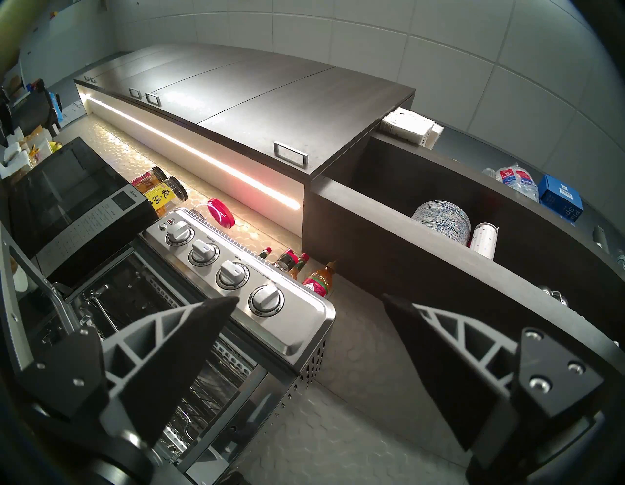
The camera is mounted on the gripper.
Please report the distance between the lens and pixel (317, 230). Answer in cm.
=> That's 71.3 cm.
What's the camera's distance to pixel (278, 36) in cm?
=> 190.0 cm.
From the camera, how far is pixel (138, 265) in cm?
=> Pixel (138, 265) sits about 39.9 cm away.
